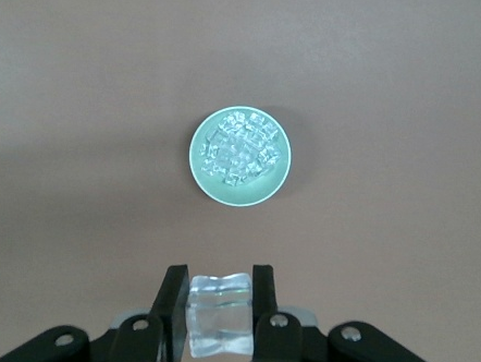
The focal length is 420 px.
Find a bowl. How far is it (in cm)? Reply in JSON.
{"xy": [241, 156], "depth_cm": 58.2}
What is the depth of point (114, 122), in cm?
60.4
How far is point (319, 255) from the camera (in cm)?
62.8
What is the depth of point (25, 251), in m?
0.631
